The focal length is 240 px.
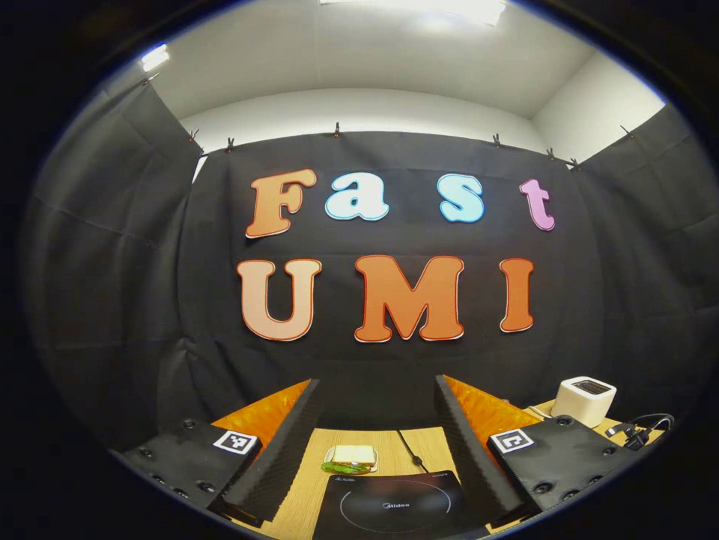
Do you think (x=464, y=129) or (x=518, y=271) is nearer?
(x=518, y=271)

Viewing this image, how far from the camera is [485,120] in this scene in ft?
5.952

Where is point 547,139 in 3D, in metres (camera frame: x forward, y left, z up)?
(1.659, -2.093, 1.706)

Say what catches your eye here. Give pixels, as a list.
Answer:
- sandwich (353, 457)
- cooktop (395, 506)

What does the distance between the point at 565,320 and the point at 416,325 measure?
0.575 metres

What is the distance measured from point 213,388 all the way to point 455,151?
1.449 metres

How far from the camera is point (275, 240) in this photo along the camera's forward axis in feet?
2.553

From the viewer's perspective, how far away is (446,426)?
9.1cm

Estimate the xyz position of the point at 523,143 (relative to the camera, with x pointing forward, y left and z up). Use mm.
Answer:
(1735, -1710, 1532)

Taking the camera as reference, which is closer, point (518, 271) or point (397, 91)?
point (518, 271)

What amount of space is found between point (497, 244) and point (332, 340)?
2.174 ft

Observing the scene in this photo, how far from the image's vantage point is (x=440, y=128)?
181.3cm

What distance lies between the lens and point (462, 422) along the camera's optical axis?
7.6 cm

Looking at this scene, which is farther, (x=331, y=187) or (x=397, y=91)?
(x=397, y=91)

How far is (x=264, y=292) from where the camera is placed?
730mm

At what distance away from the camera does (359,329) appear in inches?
27.74

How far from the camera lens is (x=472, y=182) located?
80.3 cm

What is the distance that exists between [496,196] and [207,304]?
3.816 feet
